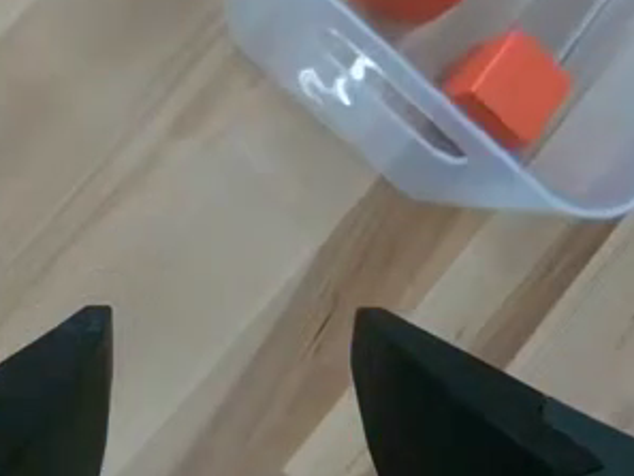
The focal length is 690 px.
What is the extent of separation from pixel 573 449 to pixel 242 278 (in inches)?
7.43

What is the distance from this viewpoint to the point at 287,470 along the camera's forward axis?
0.26 m

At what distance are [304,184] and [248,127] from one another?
30 millimetres

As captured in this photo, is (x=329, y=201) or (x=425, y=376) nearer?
(x=425, y=376)

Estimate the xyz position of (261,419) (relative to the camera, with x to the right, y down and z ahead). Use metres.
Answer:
(-0.021, 0.066, 0.254)

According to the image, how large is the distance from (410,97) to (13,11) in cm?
13.7

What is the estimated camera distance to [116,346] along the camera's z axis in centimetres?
23.6

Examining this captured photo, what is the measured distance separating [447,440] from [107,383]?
0.146 feet

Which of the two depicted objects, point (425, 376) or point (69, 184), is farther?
point (69, 184)

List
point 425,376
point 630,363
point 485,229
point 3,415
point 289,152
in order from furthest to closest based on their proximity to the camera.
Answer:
point 630,363, point 485,229, point 289,152, point 425,376, point 3,415

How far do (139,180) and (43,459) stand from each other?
0.605 ft

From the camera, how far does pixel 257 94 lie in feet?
0.84

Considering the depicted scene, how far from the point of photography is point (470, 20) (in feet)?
0.94

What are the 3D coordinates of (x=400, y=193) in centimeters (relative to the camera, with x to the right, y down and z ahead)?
(3.0, -1.7, 27.5)

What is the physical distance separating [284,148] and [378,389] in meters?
0.17

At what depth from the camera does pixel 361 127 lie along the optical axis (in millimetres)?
245

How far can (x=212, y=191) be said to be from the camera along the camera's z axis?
249 millimetres

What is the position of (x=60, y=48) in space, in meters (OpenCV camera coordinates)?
(-0.090, -0.067, 0.230)

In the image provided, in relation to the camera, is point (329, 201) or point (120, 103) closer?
point (120, 103)

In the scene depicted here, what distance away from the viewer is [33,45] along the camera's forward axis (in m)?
0.23

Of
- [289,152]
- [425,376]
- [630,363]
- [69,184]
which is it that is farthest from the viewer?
[630,363]

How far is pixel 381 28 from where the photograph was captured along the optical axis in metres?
0.27

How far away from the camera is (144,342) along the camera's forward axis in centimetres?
23.9
